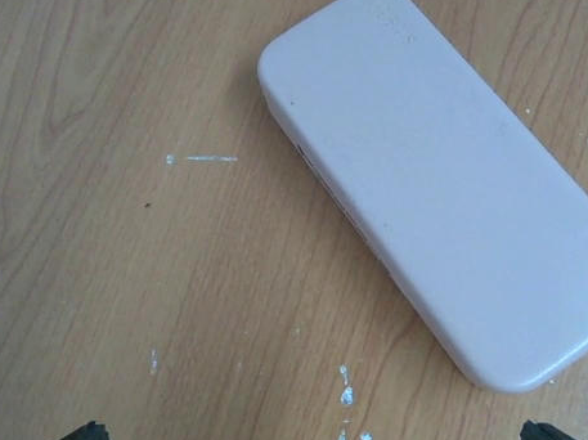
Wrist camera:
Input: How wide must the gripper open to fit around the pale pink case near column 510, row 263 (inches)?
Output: 3 in
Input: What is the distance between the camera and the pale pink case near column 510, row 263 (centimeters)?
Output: 17 cm
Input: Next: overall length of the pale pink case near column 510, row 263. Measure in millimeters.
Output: 159 mm
